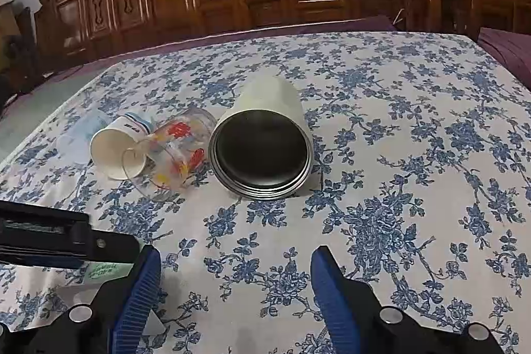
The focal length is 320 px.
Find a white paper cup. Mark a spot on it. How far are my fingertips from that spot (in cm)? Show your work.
Where the fingertips would meet: pixel (238, 261), depth ~ 12.9 cm
White paper cup: pixel (128, 128), depth ~ 34.7 cm
Forward = object depth - fingertip depth = 34.7 - 12.9 = 21.8 cm
Right of the fingertips ~ -12.6 cm
Down from the fingertips ~ -8.9 cm
Straight-line distance = sqrt(forward**2 + right**2 + down**2) = sqrt(21.8**2 + (-12.6)**2 + (-8.9)**2) = 26.7 cm
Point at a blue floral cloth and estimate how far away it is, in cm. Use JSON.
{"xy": [455, 197], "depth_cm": 23.7}
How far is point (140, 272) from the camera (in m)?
0.103
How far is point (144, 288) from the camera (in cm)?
10.0
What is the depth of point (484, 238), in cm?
19.6
